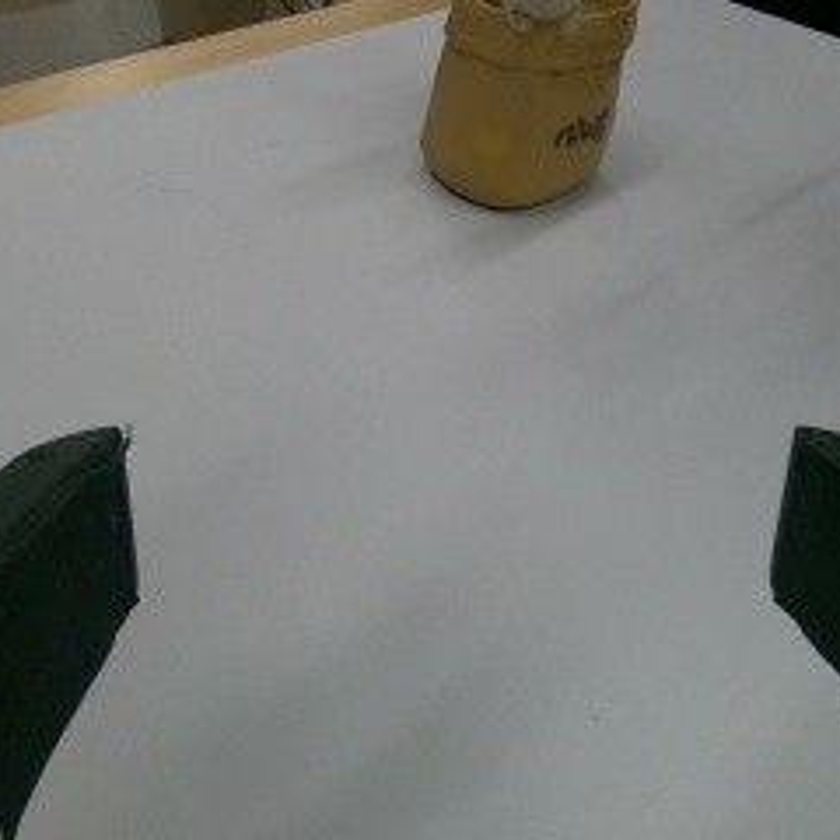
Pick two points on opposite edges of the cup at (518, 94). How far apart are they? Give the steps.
Physical span ≈ 7.8 cm
Edges: (434, 76), (615, 116)
Span in the image = √((615 - 434)² + (116 - 76)²) = 185 px
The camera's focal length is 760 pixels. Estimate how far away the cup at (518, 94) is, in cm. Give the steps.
Distance = focal length × physical span / span in the image = 760 × 7.8 / 185 = 32.0 cm
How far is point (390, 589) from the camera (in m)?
0.20
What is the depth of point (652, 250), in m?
0.31
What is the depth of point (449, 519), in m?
0.21
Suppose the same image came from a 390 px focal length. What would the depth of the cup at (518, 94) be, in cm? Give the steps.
Distance = focal length × physical span / span in the image = 390 × 7.8 / 185 = 16.4 cm
